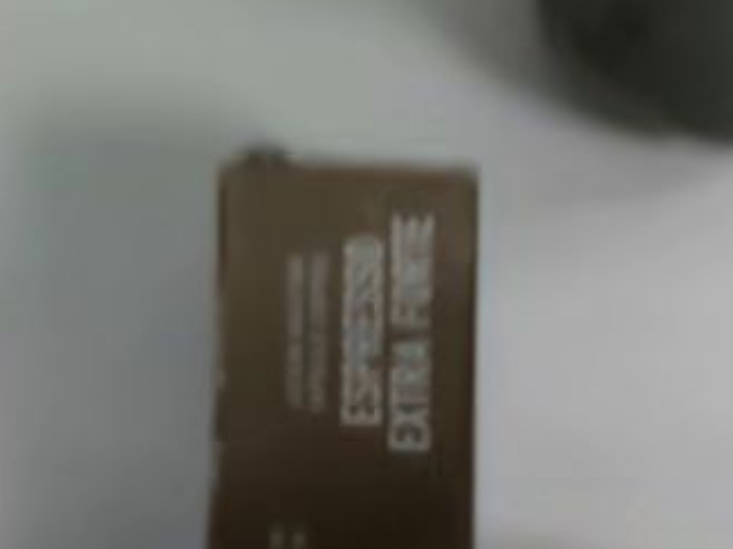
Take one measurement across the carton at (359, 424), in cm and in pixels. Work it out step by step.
Physical size ~ 2.8 cm
Edge pixels: (215, 423), (471, 425)
Apparent size = sqrt((471 - 215)**2 + (425 - 423)**2) = 256 px
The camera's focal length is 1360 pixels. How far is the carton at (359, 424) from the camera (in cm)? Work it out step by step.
Depth = focal length * physical size / apparent size = 1360 * 2.8 / 256 = 14.9 cm
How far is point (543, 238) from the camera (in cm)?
21.5
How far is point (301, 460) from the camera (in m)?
0.149
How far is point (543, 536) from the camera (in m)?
0.212
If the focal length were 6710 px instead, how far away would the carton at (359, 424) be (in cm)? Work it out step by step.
Depth = focal length * physical size / apparent size = 6710 * 2.8 / 256 = 73.4 cm
